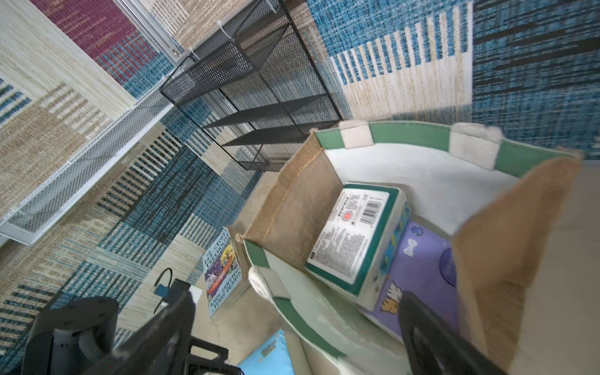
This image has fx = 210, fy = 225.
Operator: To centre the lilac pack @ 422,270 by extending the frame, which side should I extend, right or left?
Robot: right
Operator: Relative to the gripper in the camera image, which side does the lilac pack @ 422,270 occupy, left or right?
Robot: right
